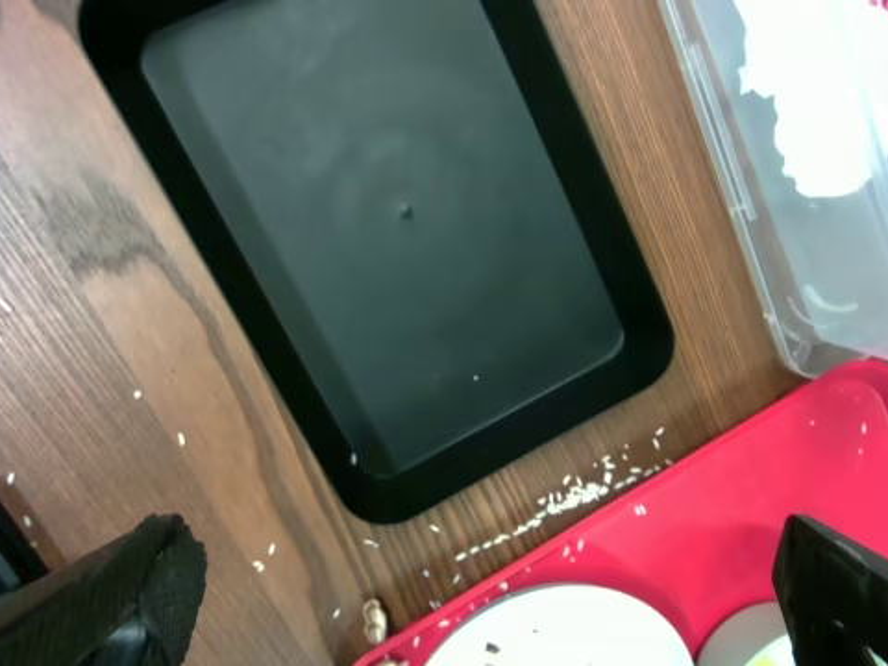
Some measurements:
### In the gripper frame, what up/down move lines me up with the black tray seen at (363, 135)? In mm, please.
Up: 29 mm.

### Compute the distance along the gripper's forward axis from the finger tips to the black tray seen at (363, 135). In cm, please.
24.7 cm.

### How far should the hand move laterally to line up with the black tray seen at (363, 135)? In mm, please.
Left: 64 mm.

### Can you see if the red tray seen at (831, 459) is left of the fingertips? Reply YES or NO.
NO.

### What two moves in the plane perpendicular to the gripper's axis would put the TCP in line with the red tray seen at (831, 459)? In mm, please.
Right: 222 mm; down: 171 mm.

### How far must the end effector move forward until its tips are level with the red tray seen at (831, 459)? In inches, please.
9.5 in.

